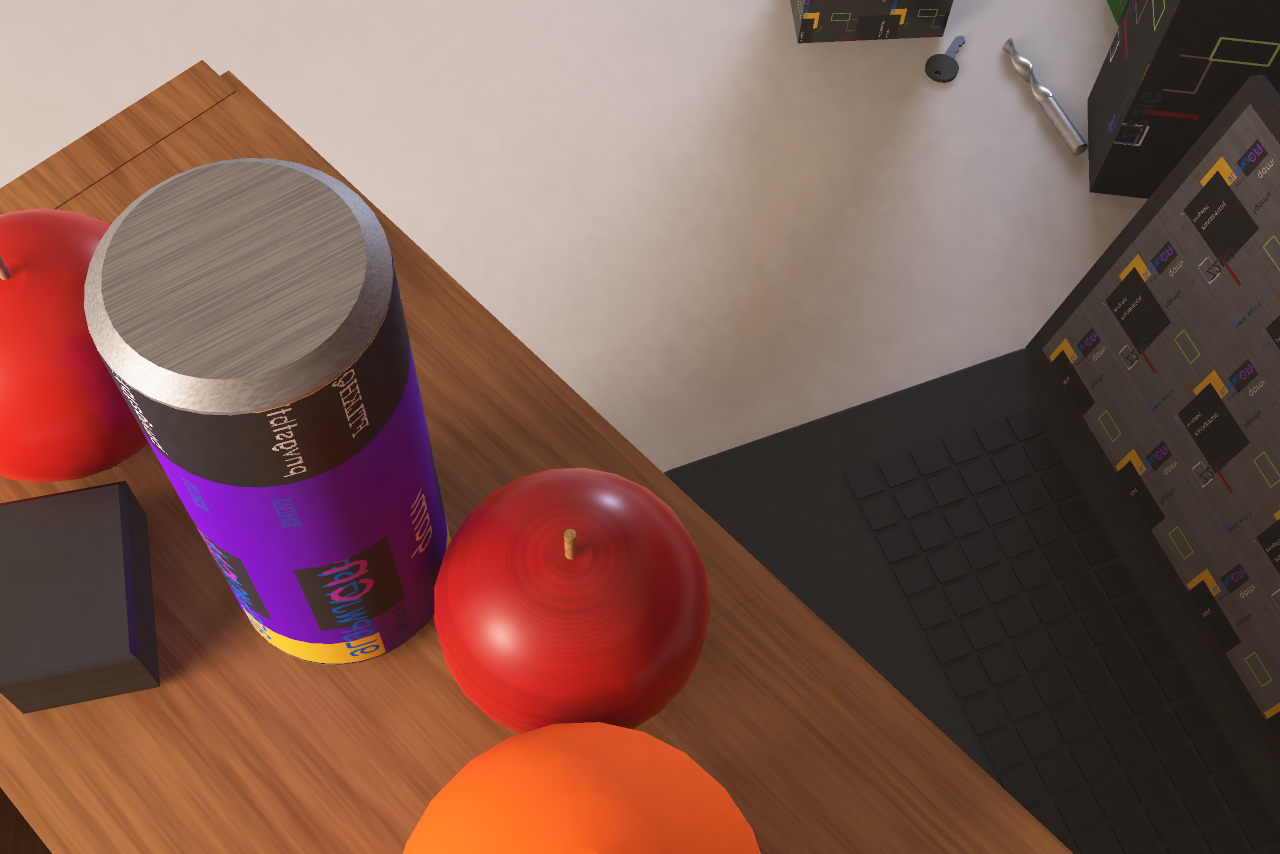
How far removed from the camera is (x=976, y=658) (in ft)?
2.415

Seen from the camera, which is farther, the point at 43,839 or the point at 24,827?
the point at 24,827

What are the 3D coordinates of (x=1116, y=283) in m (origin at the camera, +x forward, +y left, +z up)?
(0.754, -0.239, 0.072)

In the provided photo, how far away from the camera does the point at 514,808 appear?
28.3cm

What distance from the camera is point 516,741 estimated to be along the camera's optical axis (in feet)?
0.991

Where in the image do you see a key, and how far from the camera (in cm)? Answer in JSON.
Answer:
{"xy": [945, 63], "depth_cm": 92.8}

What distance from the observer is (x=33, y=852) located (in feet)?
2.009

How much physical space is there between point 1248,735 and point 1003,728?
4.64 inches

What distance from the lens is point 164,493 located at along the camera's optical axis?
38.5 centimetres

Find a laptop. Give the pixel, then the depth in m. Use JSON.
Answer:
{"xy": [1076, 526], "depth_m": 0.770}

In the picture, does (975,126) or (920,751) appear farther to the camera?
(975,126)

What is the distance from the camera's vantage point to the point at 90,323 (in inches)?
10.09

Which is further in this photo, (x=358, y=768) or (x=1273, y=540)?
(x=1273, y=540)

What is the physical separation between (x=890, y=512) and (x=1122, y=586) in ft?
0.395

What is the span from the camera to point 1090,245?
2.853 feet

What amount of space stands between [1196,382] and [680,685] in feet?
1.537

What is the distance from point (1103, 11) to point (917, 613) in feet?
1.452

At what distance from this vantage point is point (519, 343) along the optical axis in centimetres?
40.9

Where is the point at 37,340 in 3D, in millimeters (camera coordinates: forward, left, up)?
(338, 135, 19)
